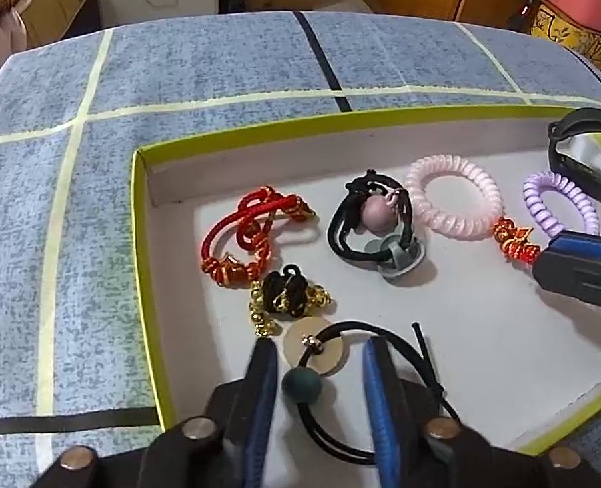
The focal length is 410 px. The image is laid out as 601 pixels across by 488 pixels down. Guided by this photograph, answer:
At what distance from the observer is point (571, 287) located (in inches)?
5.39

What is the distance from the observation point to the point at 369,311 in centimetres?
15.5

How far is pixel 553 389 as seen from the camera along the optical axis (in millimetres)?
139

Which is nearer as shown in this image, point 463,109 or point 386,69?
point 463,109

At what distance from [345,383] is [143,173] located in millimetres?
111

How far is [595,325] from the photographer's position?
157mm

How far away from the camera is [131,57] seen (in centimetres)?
25.1

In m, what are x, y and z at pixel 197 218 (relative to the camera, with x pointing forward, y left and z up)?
(0.173, 0.044, 0.011)

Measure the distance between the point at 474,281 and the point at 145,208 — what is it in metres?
0.14

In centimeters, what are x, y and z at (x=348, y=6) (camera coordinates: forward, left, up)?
(148.8, -19.0, 98.5)

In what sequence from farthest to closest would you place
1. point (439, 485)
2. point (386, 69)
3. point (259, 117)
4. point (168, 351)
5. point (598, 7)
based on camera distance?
point (598, 7) > point (386, 69) > point (259, 117) > point (168, 351) > point (439, 485)

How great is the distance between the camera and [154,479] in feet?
0.20

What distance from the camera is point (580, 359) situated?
147mm

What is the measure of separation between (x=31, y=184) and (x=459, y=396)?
0.720 ft

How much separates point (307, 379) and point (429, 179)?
0.12 meters

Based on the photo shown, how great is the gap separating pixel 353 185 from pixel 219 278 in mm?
71

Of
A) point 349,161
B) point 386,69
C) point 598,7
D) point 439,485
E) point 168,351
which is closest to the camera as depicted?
point 439,485

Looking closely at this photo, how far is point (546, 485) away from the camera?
0.185ft

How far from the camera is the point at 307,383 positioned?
0.417 feet

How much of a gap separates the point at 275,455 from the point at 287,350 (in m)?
0.04

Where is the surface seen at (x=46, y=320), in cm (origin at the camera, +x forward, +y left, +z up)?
(13.8, 10.1, -3.0)

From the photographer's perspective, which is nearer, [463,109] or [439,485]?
[439,485]
